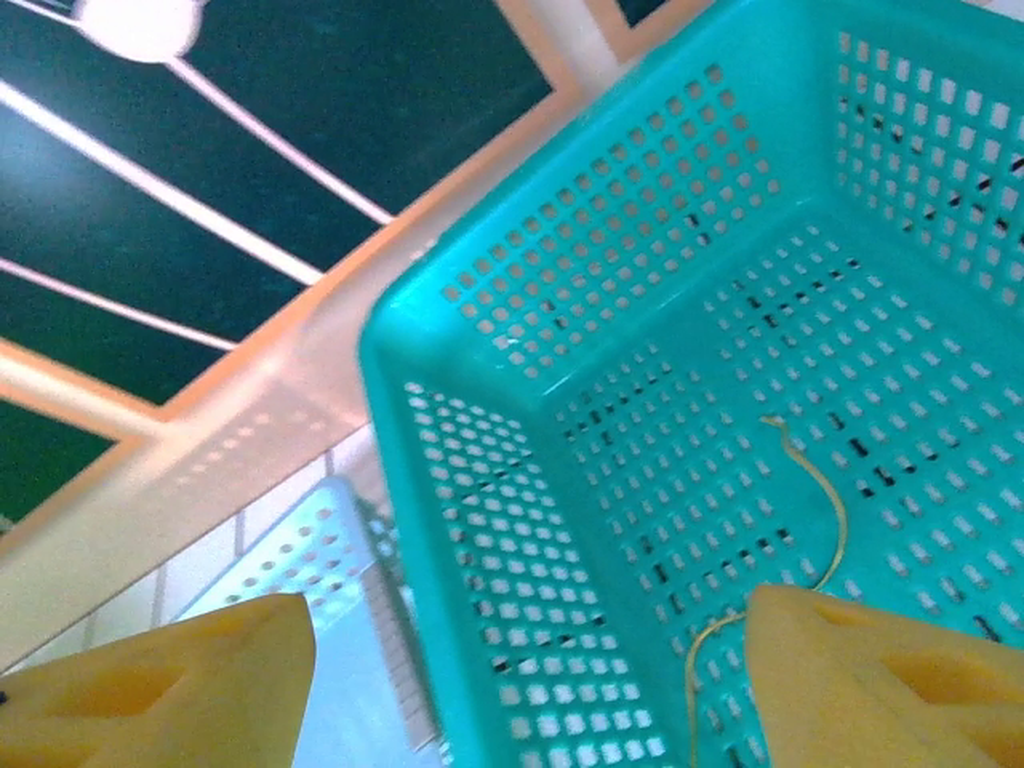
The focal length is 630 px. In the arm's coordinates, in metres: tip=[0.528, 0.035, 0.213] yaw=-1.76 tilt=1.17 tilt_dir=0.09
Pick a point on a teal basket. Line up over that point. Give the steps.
Teal basket: pixel (480, 272)
Spot straight below the gripper: (824, 743)
Gap right in the picture ≈ -0.083 m
Gap up in the picture ≈ 0.204 m
Picture right, in the arm's axes = (cos(yaw), sin(yaw)) = (cos(-1.76), sin(-1.76)) = (-0.188, -0.982)
Picture up, in the arm's axes = (-sin(yaw), cos(yaw)) = (0.982, -0.188)
Move = gap right × picture right + gap up × picture up = -0.083 × (-0.188, -0.982) + 0.204 × (0.982, -0.188) = (0.216, 0.043) m
Target = tip + move = (0.528, 0.035) + (0.216, 0.043) = (0.744, 0.078) m
Length of the move = √(0.216² + 0.043²) = 0.220 m
Lined up to begin with (within 0.02 m)? 0.220 ≥ 0.02, so no
